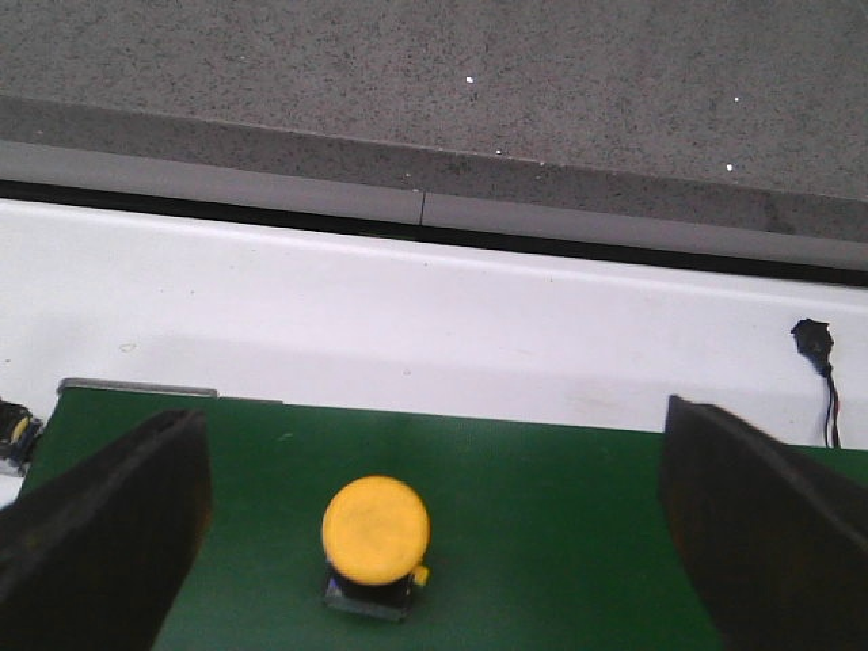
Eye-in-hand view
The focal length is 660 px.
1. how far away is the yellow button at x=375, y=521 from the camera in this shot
10.1 inches
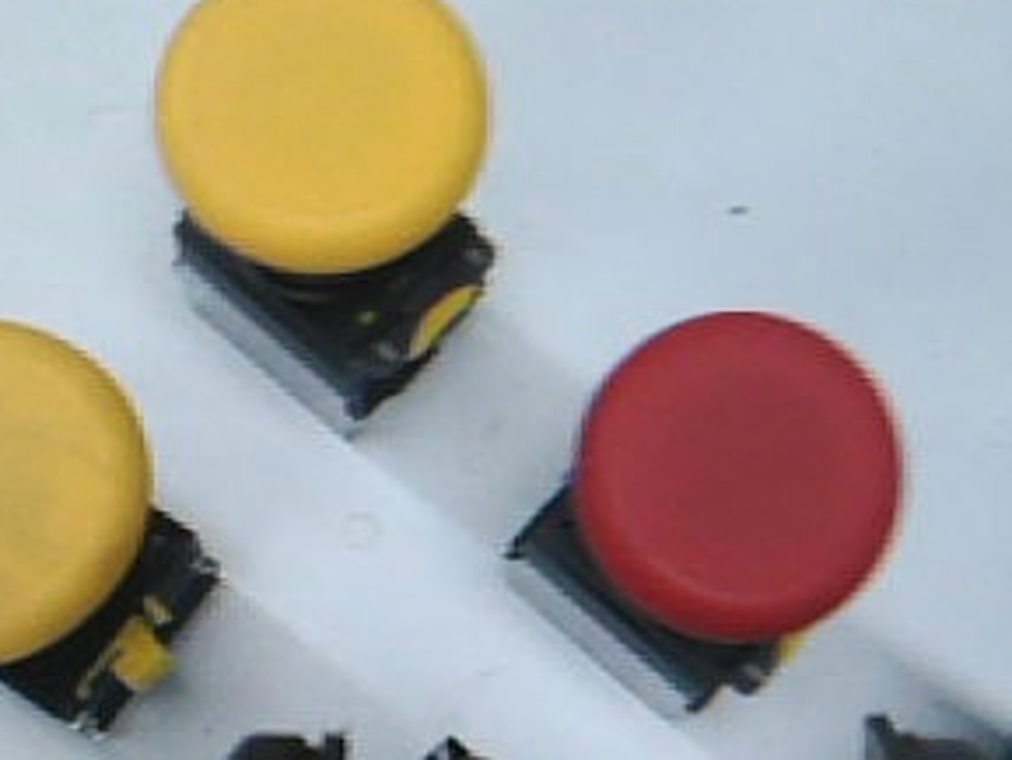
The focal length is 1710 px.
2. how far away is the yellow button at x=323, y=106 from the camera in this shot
7.7 inches
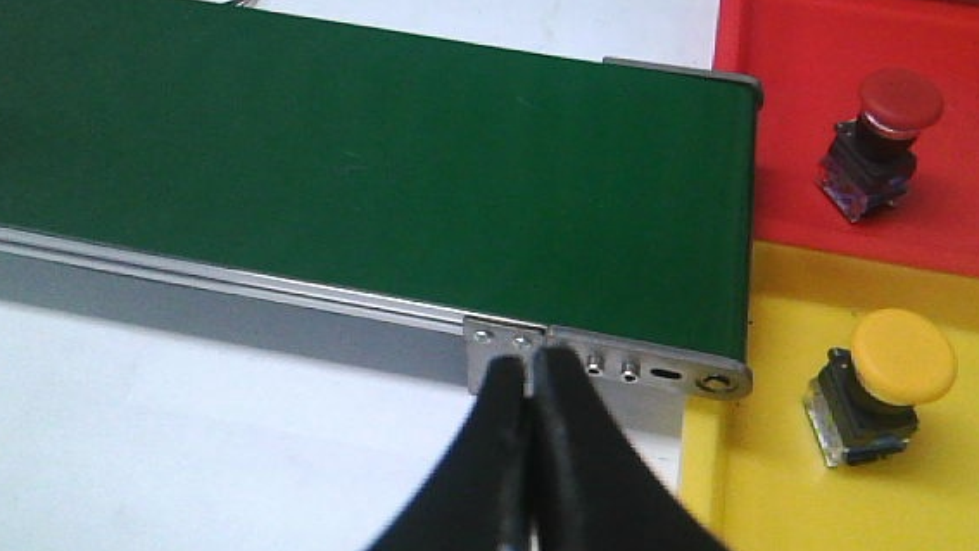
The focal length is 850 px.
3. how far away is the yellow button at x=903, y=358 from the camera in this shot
12.5 inches
